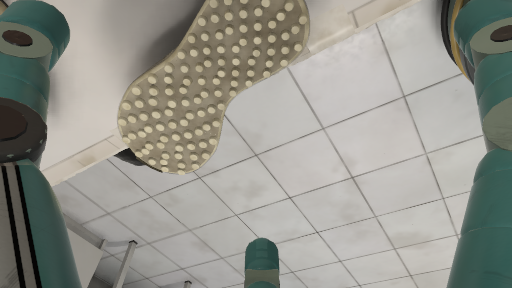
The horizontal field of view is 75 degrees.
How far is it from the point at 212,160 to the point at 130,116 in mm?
1150

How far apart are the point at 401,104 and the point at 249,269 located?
1.166 m

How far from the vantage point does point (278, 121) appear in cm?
128.2

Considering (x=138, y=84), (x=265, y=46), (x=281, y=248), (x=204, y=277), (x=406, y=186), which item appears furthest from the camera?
(x=204, y=277)

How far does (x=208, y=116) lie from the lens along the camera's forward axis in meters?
0.297

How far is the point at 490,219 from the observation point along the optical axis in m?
0.057

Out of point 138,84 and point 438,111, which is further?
point 438,111

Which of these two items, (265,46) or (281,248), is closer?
(265,46)

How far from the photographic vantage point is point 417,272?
1897mm

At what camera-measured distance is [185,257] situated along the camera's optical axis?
1.986 meters

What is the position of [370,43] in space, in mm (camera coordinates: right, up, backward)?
(360, 316, -1055)

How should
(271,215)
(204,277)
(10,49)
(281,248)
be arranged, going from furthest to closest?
(204,277) > (281,248) > (271,215) > (10,49)

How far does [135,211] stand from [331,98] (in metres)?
1.154

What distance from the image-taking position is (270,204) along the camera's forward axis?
5.273 ft

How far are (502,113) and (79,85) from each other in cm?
39.7

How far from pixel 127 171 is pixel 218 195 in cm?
43.0

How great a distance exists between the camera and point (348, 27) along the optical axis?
1.014ft

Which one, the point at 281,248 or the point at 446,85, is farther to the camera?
the point at 281,248

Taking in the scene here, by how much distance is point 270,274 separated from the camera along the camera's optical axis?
16.1 cm

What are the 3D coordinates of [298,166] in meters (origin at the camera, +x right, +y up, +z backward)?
(0.181, -0.096, -1.429)

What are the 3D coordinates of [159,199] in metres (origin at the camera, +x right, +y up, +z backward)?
(-0.474, -0.272, -1.648)

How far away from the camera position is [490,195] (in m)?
0.060

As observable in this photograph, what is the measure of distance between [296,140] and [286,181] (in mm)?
242
